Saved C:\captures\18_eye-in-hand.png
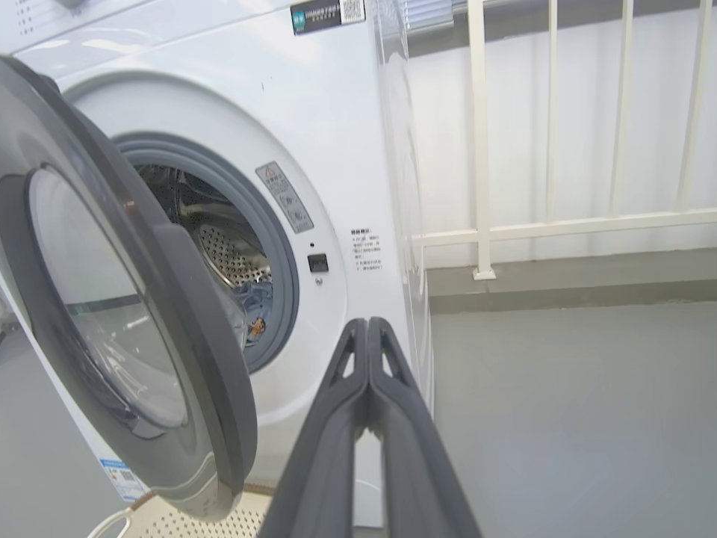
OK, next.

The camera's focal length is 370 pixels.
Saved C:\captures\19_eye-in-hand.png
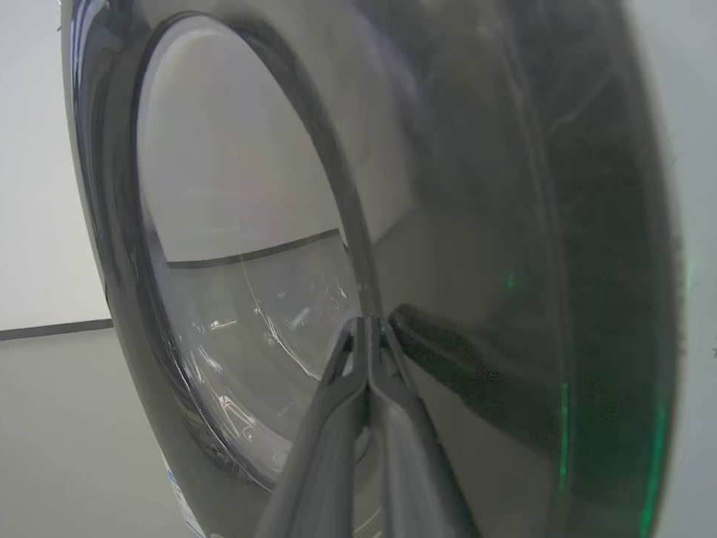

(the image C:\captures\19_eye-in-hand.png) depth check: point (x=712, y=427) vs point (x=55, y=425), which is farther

Point (x=55, y=425)

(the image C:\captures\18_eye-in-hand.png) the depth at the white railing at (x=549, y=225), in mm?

About 1074mm

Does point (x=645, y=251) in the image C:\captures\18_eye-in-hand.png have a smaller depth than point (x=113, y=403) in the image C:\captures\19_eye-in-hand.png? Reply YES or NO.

NO

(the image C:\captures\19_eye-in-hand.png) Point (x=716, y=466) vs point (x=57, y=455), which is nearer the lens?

Point (x=716, y=466)

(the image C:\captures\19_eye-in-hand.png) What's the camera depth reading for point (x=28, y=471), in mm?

About 701mm

